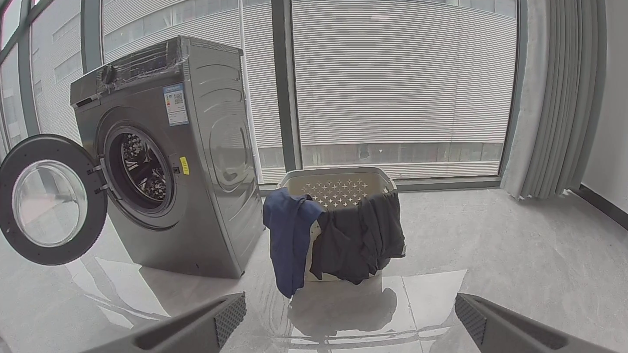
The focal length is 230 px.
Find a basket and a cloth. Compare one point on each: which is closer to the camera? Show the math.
Basket: pixel (336, 188), depth ≈ 89.6 cm
Cloth: pixel (359, 239), depth ≈ 66.0 cm
Comparison: 66.0 < 89.6
Closer: cloth
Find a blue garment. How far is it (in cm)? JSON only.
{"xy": [287, 216], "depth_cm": 60.8}
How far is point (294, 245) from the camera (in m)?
0.632
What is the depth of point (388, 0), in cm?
103.6
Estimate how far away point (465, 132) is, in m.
1.380
